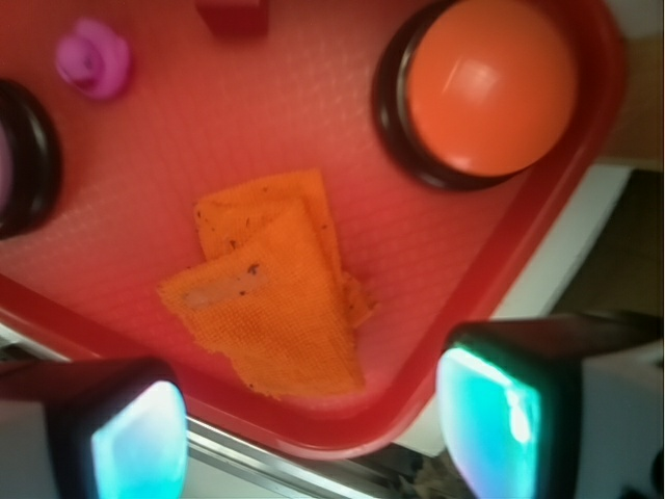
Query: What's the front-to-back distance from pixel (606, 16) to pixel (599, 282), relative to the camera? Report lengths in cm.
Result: 4.8
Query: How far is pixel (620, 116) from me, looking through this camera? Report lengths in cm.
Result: 15.2
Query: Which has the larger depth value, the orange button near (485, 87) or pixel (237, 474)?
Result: pixel (237, 474)
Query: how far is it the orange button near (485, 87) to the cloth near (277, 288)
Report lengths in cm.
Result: 11.4
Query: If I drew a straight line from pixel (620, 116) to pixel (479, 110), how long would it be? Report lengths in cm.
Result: 9.1
